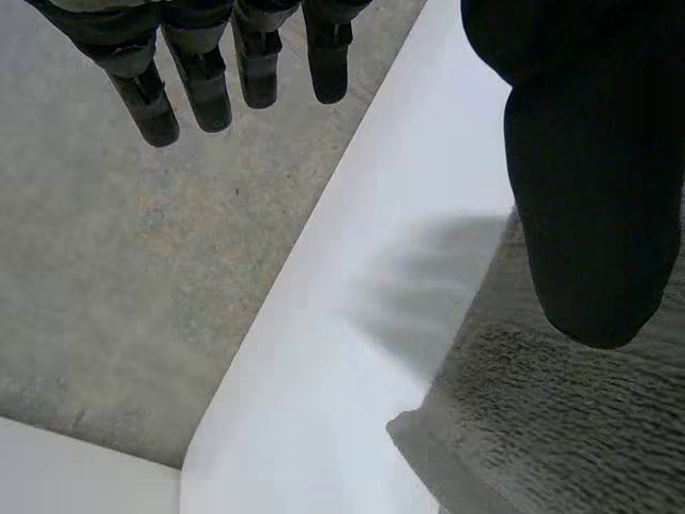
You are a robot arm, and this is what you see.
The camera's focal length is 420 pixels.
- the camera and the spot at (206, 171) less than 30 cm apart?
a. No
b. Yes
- a. No
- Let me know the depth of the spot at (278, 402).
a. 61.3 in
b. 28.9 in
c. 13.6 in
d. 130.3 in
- c. 13.6 in
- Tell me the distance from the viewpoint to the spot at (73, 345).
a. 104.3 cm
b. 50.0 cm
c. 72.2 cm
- b. 50.0 cm
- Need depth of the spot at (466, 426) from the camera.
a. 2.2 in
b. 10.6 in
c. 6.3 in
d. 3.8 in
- c. 6.3 in
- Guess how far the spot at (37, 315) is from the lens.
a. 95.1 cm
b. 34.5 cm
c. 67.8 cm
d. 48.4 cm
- d. 48.4 cm
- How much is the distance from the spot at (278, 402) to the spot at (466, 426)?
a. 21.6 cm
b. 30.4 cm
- a. 21.6 cm
